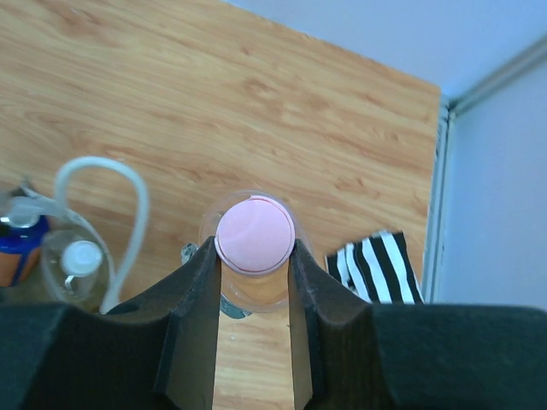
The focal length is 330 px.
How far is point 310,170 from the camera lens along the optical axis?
1.858 feet

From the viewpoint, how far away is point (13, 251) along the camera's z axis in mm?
323

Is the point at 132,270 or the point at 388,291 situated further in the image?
the point at 388,291

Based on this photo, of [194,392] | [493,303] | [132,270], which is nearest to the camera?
[194,392]

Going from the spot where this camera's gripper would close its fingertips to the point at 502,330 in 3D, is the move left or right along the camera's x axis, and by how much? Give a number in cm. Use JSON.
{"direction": "right", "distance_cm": 2.9}

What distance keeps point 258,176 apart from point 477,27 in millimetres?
440

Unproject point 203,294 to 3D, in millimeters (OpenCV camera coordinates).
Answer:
(-19, 25, 92)

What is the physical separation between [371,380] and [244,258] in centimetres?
9.8

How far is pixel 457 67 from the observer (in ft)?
2.067

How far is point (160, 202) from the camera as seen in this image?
49.5cm

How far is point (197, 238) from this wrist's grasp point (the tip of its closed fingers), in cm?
36.2

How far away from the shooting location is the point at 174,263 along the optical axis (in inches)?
18.85

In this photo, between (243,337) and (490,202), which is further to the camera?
(490,202)

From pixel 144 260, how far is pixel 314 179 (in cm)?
29.6

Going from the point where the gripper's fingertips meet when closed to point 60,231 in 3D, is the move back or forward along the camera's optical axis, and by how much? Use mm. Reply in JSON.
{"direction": "forward", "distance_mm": 173}

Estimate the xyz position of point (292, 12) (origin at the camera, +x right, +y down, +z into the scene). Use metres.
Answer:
(0.040, -0.349, 0.605)

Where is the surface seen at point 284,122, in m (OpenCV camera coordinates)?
(0.023, -0.139, 0.578)

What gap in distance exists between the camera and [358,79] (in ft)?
2.096

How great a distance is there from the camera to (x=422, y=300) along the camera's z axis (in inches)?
21.22

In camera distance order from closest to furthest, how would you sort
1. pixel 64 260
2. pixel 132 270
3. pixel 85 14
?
pixel 64 260 < pixel 132 270 < pixel 85 14

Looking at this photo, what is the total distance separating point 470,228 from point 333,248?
0.854 ft

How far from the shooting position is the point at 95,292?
31.9 cm

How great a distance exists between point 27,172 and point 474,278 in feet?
2.324

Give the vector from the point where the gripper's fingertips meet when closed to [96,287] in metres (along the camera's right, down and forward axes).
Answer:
(-0.162, 0.062, 0.168)

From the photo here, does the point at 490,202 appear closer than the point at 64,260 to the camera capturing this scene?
No

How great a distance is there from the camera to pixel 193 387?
0.267 ft

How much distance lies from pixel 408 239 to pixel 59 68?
634mm
